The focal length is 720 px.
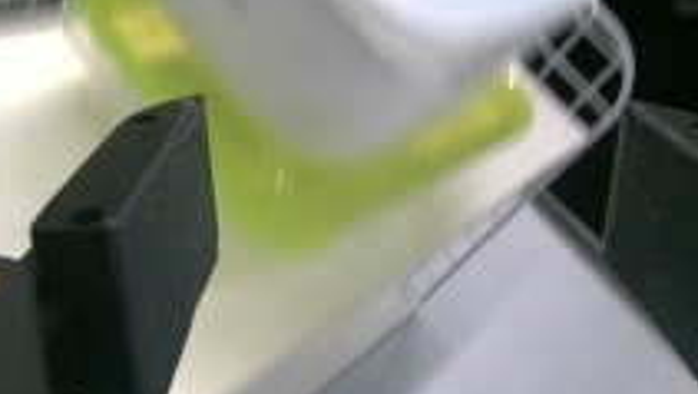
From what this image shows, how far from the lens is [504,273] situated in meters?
0.60

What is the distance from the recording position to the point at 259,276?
0.776ft

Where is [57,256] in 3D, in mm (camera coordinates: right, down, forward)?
(-31, 6, 77)

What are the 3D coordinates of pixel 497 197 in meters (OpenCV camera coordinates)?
(0.067, 0.000, 0.323)

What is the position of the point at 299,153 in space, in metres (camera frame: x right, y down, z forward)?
(-0.014, -0.013, 0.210)

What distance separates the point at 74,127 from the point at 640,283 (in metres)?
0.20

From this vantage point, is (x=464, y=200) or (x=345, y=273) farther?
(x=464, y=200)

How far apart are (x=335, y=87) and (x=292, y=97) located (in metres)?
0.01

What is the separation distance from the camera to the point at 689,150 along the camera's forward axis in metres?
0.09

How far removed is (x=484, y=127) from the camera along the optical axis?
263mm

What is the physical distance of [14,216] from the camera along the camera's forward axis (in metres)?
0.21

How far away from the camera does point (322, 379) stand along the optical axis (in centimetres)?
44.4

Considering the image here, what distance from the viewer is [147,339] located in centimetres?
8.4

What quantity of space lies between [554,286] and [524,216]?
7.3 centimetres

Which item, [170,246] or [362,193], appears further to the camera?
[362,193]

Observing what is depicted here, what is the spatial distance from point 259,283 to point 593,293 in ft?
1.55

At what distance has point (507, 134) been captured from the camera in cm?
26.7

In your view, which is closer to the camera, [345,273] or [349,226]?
[349,226]

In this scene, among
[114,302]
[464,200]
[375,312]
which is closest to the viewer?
[114,302]

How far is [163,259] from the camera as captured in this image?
3.50 inches

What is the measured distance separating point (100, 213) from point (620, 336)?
60.8cm

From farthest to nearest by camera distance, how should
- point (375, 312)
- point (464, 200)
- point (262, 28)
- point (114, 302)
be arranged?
point (375, 312), point (464, 200), point (262, 28), point (114, 302)
